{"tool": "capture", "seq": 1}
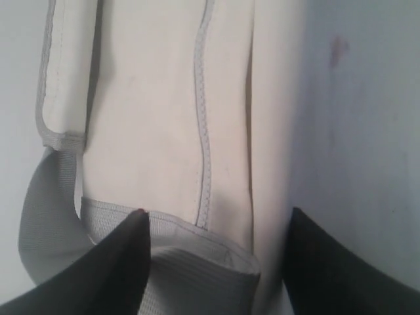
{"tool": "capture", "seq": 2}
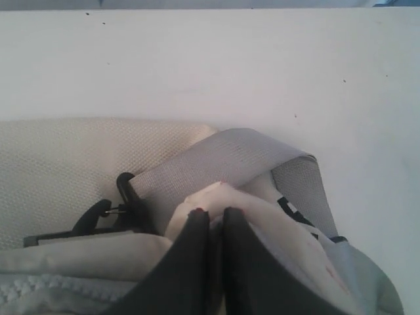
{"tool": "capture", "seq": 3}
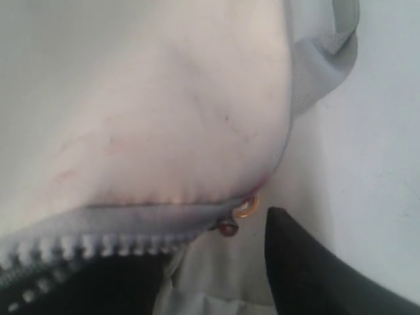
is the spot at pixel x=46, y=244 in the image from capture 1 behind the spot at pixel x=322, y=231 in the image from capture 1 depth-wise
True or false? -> true
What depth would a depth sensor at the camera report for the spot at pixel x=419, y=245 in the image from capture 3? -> Around 24.1 cm.
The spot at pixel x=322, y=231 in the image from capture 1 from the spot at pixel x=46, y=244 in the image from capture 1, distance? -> Just about 11.3 cm.
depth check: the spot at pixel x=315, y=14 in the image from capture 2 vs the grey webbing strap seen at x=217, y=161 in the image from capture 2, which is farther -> The farther one is the spot at pixel x=315, y=14 in the image from capture 2.
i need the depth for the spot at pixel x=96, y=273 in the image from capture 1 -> Looks like 7.6 cm.
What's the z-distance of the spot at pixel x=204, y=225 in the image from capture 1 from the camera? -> Maybe 10.6 cm.
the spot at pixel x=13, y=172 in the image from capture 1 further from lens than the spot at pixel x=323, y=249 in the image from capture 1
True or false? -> true
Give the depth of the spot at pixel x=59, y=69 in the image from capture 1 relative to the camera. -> It's 15.3 cm away.
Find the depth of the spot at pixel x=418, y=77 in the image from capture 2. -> The spot at pixel x=418, y=77 in the image from capture 2 sits about 45.0 cm away.
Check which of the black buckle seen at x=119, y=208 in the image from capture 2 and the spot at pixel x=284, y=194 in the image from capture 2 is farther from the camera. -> That would be the spot at pixel x=284, y=194 in the image from capture 2.
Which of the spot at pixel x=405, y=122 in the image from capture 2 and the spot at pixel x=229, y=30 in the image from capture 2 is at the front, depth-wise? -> Going with the spot at pixel x=229, y=30 in the image from capture 2.
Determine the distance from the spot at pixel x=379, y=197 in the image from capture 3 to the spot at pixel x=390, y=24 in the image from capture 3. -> Looks like 14.3 cm.
